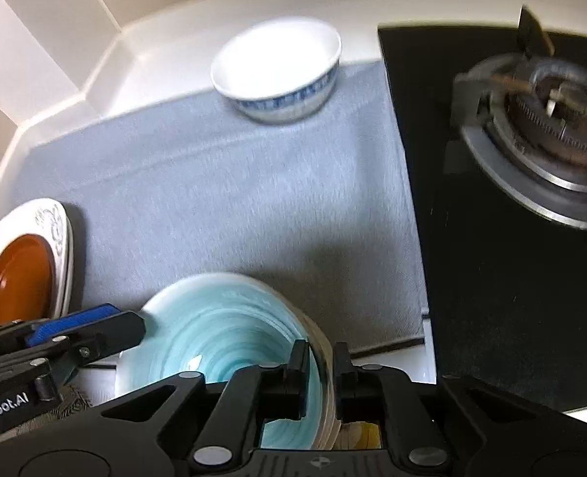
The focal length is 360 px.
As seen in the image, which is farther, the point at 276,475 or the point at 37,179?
the point at 37,179

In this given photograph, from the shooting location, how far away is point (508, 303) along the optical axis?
0.207 metres

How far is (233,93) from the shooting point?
0.275 meters

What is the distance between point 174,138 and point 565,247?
14.18 inches

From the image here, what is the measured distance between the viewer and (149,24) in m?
0.429

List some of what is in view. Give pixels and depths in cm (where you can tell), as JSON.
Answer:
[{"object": "turquoise swirl bowl", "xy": [223, 322], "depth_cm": 17.4}, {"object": "orange-brown plate", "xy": [17, 279], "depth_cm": 31.5}, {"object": "blue band", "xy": [286, 100]}, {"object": "white flowered plate", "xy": [56, 230], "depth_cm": 31.1}, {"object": "burner", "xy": [564, 133], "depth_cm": 21.1}]

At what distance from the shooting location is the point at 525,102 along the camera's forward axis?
23.0cm

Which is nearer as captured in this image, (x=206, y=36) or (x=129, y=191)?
(x=129, y=191)

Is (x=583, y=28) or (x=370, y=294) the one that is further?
(x=583, y=28)

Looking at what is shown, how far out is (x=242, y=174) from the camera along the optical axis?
305 millimetres

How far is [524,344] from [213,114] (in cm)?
33.5

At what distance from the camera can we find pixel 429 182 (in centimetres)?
26.1

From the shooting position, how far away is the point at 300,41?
12.25 inches

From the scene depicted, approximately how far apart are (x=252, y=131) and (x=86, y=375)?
26.1 centimetres

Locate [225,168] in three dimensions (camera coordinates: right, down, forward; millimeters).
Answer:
(-60, -62, 313)

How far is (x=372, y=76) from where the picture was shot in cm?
31.0

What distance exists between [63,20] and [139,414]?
480 millimetres

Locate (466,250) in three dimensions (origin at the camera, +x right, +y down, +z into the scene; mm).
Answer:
(118, 7, 231)
